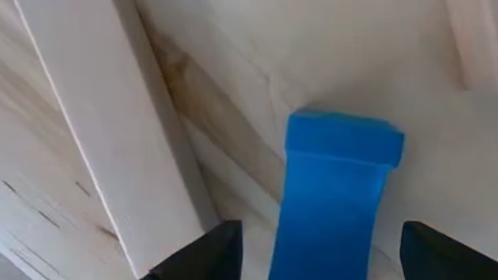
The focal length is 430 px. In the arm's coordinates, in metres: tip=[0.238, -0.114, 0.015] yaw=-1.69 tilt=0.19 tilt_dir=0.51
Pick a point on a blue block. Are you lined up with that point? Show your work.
Blue block: pixel (342, 147)
Spot straight below the gripper: (331, 231)
Error right in the picture ≈ 0.002 m
Error up in the picture ≈ 0.024 m
Picture right, in the arm's axes = (cos(yaw), sin(yaw)) = (cos(-1.69), sin(-1.69)) = (-0.119, -0.993)
Picture up, in the arm's axes = (-sin(yaw), cos(yaw)) = (0.993, -0.119)
Move = error right × picture right + error up × picture up = 0.002 × (-0.119, -0.993) + 0.024 × (0.993, -0.119) = (0.024, -0.005) m
Goal = tip + move = (0.238, -0.114) + (0.024, -0.005) = (0.262, -0.119) m
Distance to move = √(0.024² + (-0.005)²) = 0.025 m
Lined up (within 0.02 m)? 0.025 ≥ 0.02, so no
